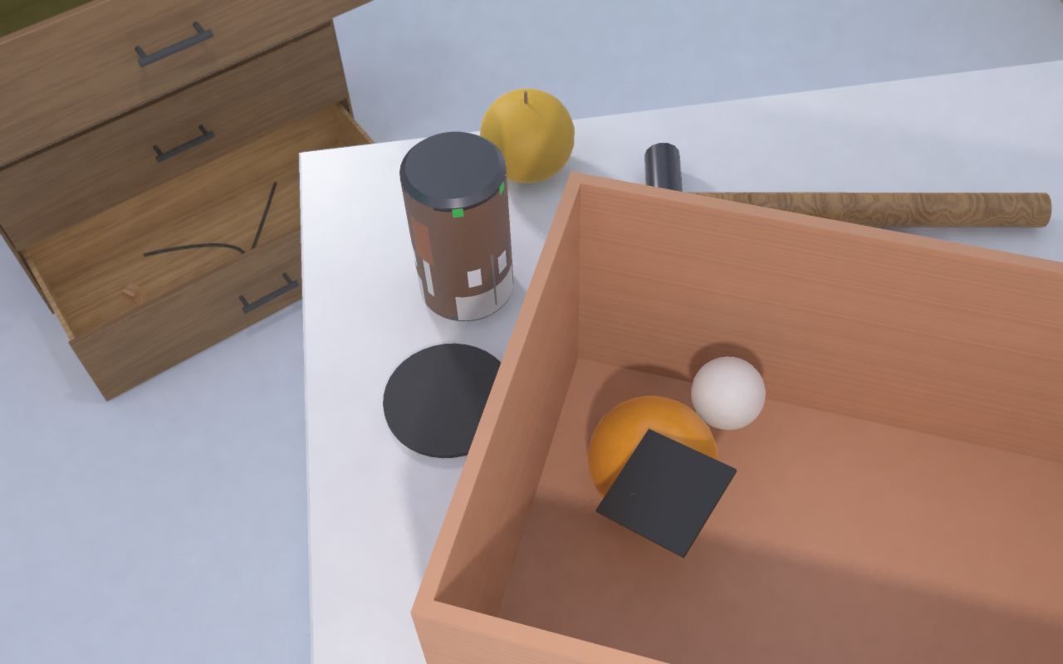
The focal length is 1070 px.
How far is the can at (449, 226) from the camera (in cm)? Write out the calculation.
Real size ≈ 6.3 cm
Opposite edges: (410, 230), (509, 222)
Size in pixels = √((509 − 410)² + (230 − 222)²) = 99 px
Distance from the camera = focal length × real size ÷ size in pixels = 1070 × 6.3 ÷ 99 = 68.1 cm
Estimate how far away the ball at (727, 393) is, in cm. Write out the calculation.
Real size ≈ 4.2 cm
Opposite edges: (691, 393), (765, 393)
Size in pixels = 765 − 691 = 74 px
Distance from the camera = focal length × real size ÷ size in pixels = 1070 × 4.2 ÷ 74 = 60.7 cm
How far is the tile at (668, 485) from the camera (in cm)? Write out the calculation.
Real size ≈ 5.5 cm
Opposite edges: (639, 535), (691, 448)
Size in pixels = √((691 − 639)² + (535 − 448)²) = 101 px
Distance from the camera = focal length × real size ÷ size in pixels = 1070 × 5.5 ÷ 101 = 58.3 cm
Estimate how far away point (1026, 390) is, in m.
0.61
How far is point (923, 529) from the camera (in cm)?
63.4
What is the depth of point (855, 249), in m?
0.56
